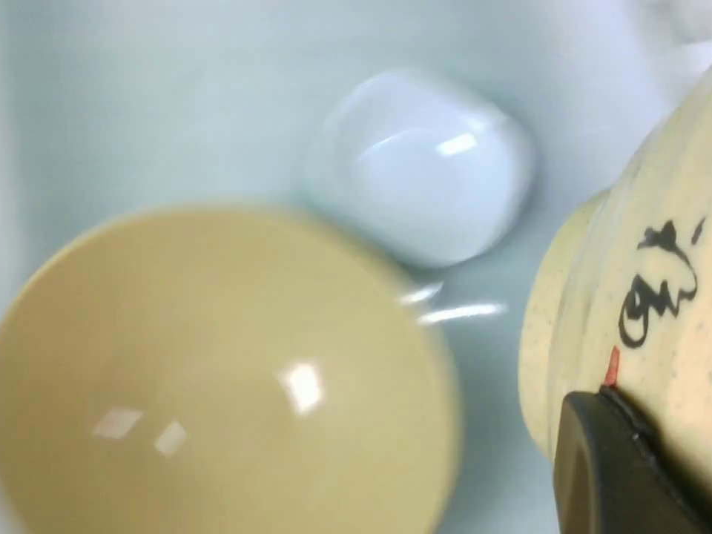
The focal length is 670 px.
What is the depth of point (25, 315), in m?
0.31
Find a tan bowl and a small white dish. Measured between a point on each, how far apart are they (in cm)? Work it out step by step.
Tan bowl: pixel (684, 282), depth ≈ 9.9 cm
Small white dish: pixel (418, 164), depth ≈ 45.7 cm
Offset across the image ≈ 7.9 cm
Depth offset = 45.7 - 9.9 = 35.8 cm
Straight-line distance = sqrt(offset across the image^2 + depth offset^2) = sqrt(7.9^2 + 35.8^2) = 36.7 cm
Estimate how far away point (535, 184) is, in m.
0.46
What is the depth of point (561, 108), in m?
0.49
